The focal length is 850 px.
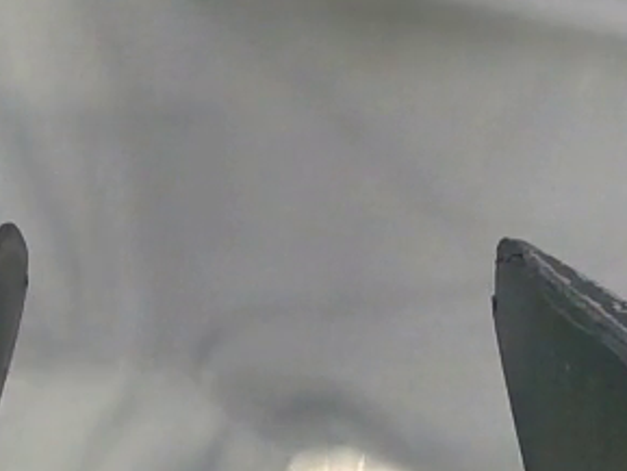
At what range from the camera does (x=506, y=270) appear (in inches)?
5.69

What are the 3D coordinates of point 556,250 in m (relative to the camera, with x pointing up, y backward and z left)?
(-0.005, -0.320, -0.090)

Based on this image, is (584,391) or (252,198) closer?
(584,391)

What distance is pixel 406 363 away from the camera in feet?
1.032

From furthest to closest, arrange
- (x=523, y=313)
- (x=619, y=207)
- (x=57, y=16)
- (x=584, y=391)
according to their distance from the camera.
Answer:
1. (x=619, y=207)
2. (x=57, y=16)
3. (x=523, y=313)
4. (x=584, y=391)

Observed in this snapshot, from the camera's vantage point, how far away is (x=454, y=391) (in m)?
0.325

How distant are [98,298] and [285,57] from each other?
0.318 feet

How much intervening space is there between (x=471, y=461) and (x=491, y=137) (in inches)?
5.00

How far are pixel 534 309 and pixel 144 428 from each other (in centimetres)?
19.3

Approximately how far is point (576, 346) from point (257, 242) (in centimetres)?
18.1

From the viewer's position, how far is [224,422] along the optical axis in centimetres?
29.9

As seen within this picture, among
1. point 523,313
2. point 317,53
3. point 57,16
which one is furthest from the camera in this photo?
point 317,53

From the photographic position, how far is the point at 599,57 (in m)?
0.301

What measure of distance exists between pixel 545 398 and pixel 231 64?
0.168 meters

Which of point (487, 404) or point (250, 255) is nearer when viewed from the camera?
point (250, 255)

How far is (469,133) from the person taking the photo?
0.966ft

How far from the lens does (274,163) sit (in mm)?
276

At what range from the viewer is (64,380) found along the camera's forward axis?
0.277 metres

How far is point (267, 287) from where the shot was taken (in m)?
0.288

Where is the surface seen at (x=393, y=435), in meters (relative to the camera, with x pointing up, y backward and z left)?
(-0.073, -0.323, -0.030)

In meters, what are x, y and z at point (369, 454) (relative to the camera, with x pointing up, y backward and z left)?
(-0.080, -0.322, -0.021)

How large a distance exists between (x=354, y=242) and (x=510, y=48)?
0.085 meters

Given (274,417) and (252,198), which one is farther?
(274,417)
